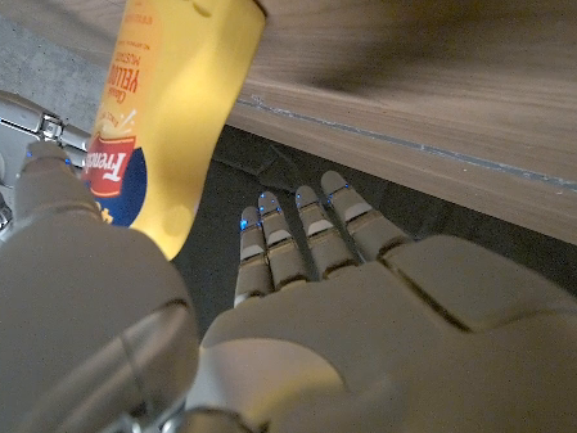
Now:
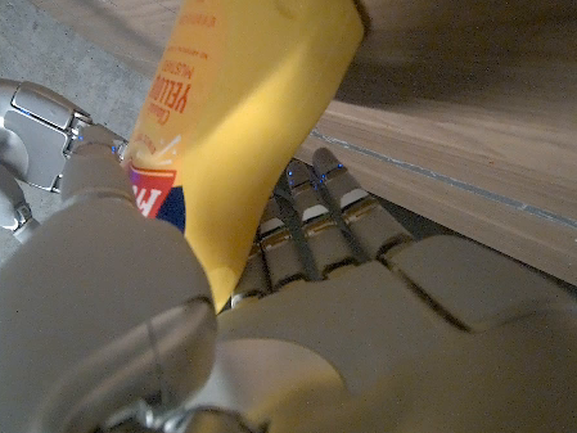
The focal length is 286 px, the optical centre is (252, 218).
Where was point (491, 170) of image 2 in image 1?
[390, 118]
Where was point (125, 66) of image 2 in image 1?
[80, 58]
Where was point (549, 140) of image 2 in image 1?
[407, 88]
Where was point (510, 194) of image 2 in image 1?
[411, 137]
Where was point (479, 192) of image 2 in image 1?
[393, 139]
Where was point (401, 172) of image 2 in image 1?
[339, 133]
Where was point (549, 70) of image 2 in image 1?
[379, 37]
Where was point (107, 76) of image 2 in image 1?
[63, 70]
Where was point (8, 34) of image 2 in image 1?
out of view
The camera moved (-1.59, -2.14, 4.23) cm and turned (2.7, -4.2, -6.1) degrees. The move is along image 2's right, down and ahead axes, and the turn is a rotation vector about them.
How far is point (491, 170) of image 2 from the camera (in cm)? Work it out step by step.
In image 1: (390, 118)
Lens distortion: small, but non-square pixels can throw off triangulation
Depth by eye: about 17.6 cm
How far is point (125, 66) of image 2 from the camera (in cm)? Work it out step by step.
In image 1: (80, 58)
Lens distortion: small, but non-square pixels can throw off triangulation
Depth by eye: about 73.7 cm
